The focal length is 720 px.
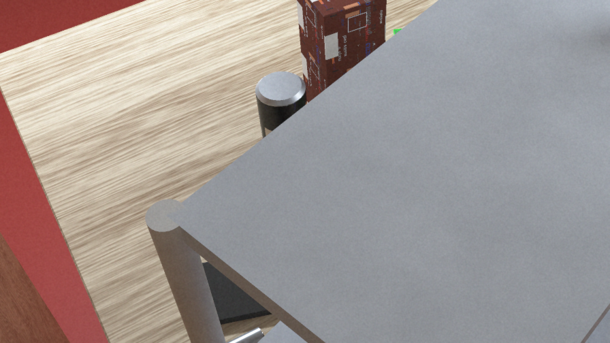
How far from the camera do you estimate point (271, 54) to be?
3.281 ft

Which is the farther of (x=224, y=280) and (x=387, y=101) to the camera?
(x=224, y=280)

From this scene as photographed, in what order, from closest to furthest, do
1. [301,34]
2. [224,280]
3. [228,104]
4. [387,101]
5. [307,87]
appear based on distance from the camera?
[387,101], [224,280], [301,34], [307,87], [228,104]

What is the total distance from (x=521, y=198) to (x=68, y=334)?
61.09 inches

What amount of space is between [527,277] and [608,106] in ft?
0.396

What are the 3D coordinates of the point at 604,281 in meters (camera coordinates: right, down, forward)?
(0.128, 0.047, 0.311)

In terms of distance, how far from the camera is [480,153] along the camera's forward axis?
36.4 cm

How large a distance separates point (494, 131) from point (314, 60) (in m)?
0.460

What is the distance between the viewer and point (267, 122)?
30.14 inches

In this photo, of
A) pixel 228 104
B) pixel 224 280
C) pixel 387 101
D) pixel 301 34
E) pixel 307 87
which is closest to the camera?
pixel 387 101

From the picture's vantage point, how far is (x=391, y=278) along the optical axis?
1.046ft

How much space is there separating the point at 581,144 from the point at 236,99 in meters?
0.628

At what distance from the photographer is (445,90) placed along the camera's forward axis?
396 mm

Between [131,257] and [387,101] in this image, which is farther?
[131,257]

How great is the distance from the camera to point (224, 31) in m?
1.040

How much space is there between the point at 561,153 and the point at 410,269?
4.09 inches

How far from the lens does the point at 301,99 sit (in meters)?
0.751

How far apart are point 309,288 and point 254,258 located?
1.20 inches

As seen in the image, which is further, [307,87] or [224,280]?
[307,87]

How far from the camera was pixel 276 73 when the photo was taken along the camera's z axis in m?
0.769

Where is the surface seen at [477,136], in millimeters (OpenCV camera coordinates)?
(88, -18, 372)

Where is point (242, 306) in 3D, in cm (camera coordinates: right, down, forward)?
(-6.3, 13.6, 72.8)

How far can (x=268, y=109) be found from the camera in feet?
2.458
